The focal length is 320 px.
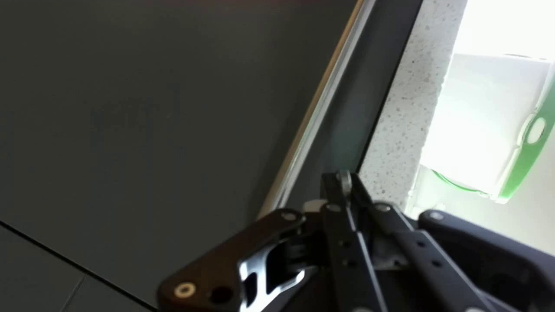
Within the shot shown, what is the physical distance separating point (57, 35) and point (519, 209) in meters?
0.972

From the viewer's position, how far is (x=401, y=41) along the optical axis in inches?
10.46

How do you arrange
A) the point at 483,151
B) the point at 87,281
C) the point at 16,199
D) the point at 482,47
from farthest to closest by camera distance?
1. the point at 482,47
2. the point at 483,151
3. the point at 16,199
4. the point at 87,281

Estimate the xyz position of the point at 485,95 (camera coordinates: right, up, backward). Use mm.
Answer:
(362, 109, -561)

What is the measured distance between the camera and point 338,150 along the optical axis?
0.763ft

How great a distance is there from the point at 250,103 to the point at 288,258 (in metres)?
0.163

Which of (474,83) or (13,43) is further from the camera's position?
(474,83)

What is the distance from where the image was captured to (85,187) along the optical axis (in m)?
0.251

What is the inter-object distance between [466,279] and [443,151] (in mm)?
590

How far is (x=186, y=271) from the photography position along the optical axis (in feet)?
0.297

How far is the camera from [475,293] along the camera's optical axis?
2.92 inches

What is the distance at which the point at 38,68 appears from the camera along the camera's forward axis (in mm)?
315

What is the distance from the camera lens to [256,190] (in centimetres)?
22.6

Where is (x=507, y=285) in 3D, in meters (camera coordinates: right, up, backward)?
(0.070, -0.039, -0.098)

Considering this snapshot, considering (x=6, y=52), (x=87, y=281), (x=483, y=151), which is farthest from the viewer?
(x=483, y=151)

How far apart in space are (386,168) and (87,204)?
224 millimetres

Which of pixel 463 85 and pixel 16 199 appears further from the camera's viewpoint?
pixel 463 85

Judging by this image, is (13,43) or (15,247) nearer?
(15,247)

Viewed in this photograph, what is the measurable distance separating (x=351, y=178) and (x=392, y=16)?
192mm

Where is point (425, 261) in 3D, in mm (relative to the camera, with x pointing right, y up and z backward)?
(40, -29, -88)

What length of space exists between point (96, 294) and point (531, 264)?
24.1cm

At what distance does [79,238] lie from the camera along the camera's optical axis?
0.234 m

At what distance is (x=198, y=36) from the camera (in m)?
0.304
